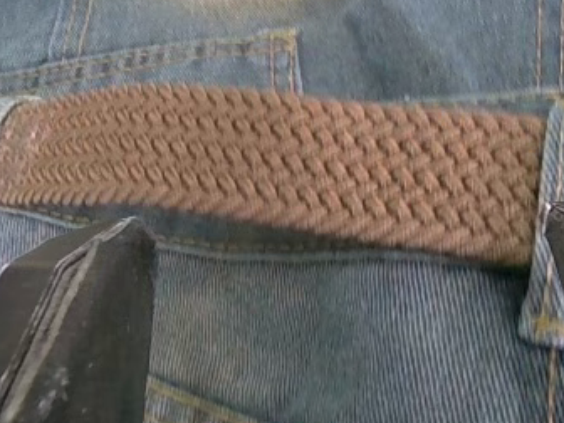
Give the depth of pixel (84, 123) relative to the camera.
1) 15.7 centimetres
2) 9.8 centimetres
1) 15.7 centimetres
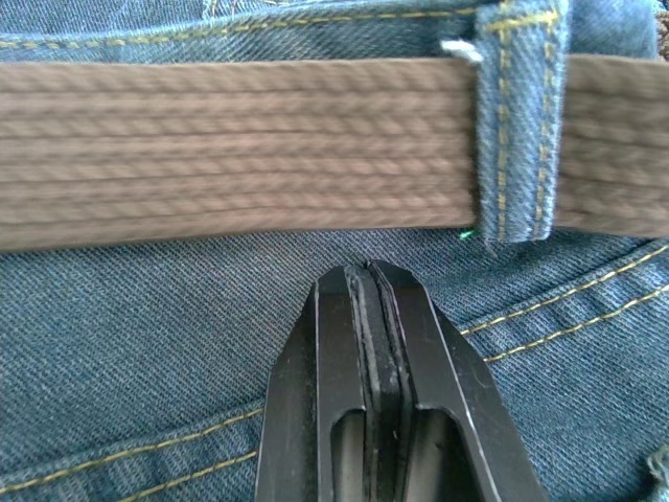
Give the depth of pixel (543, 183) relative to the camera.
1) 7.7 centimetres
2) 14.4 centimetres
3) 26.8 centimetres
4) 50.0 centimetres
1) 7.7 centimetres
